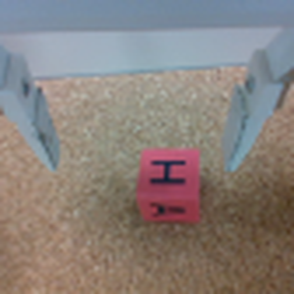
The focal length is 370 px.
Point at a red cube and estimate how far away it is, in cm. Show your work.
Location: (169, 190)
Endpoints: (168, 148), (168, 218)
Span in the image = 218 - 148 = 70 px
Actual span ~ 4.2 cm
Distance = focal length * actual span / span in the image = 370 * 4.2 / 70 = 22.2 cm
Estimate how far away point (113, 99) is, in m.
0.30
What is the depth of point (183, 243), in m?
0.23
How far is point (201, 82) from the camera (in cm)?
30.5
